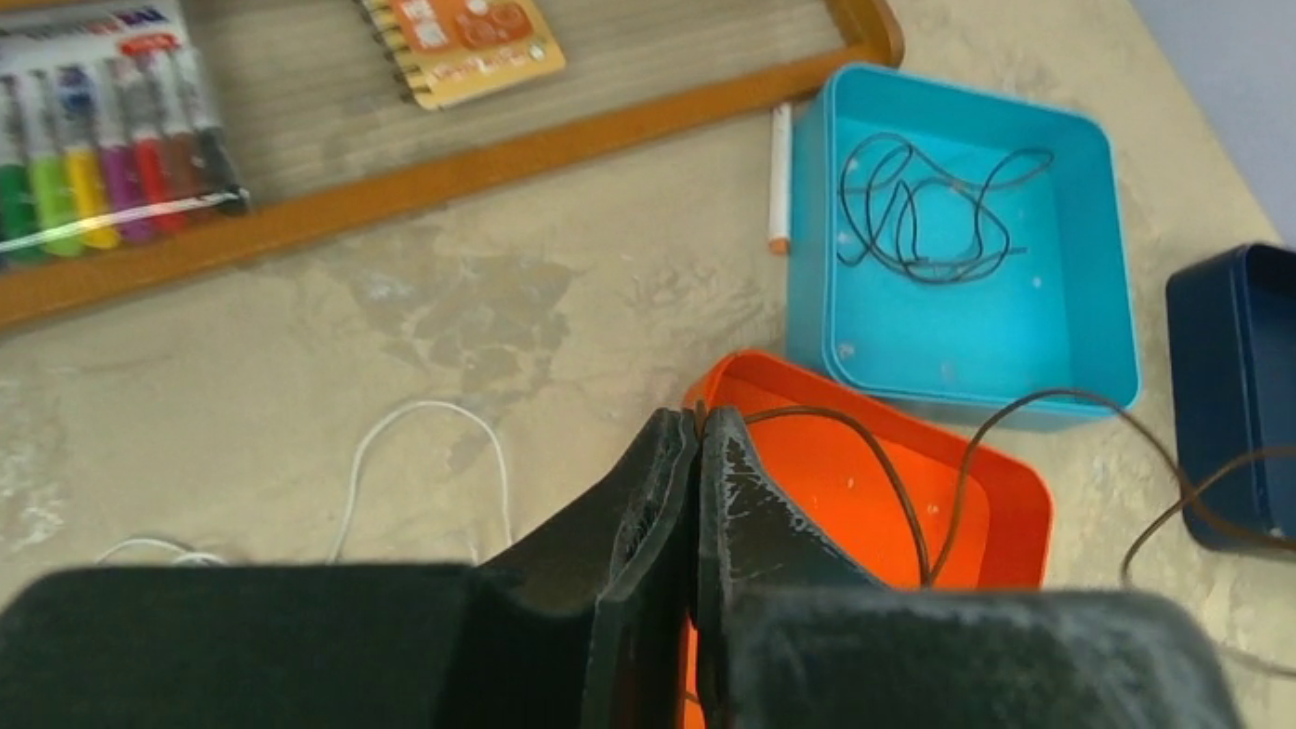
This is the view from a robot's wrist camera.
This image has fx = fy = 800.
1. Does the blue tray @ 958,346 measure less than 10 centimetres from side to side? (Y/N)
N.
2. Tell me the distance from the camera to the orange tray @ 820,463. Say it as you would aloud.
Forty-two centimetres.
